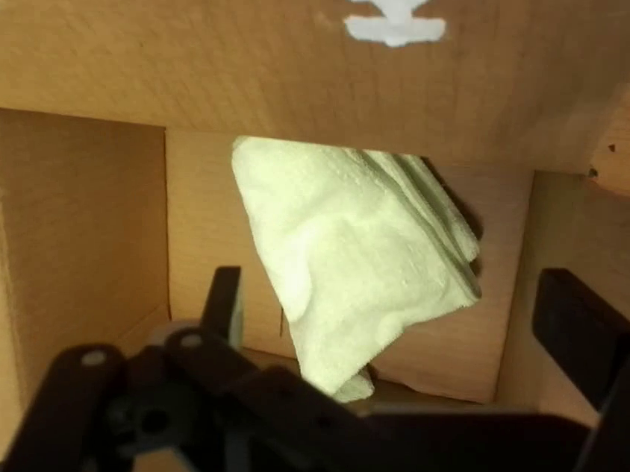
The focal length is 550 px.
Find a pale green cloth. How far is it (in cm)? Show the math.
Pixel: (360, 238)
Opposite edges: (269, 279), (471, 207)
Apparent size = √((471 − 269)² + (279 − 207)²) = 214 px
Real size ≈ 15.2 cm
Distance from the camera = focal length × real size ÷ apparent size = 550 × 15.2 ÷ 214 = 39.1 cm
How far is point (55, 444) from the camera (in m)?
0.08
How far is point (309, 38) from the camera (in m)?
0.16
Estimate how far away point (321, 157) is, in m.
0.34
